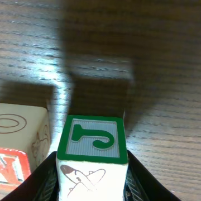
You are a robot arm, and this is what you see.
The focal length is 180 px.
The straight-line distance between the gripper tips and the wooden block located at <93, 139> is 2.3 centimetres.
